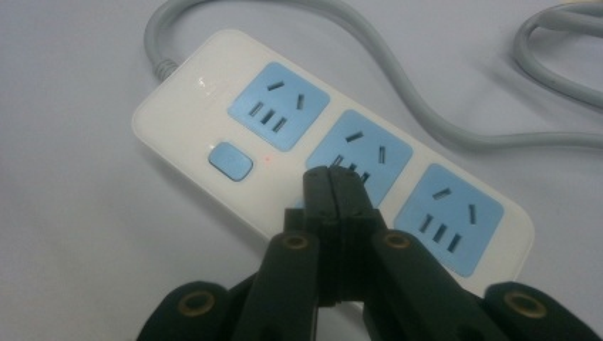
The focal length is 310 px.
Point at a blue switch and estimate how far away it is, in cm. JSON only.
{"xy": [229, 159], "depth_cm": 12.9}
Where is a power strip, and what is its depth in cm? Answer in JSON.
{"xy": [243, 120], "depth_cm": 13.4}
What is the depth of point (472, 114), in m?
0.170
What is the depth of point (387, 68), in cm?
17.5
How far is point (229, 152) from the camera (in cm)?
13.0
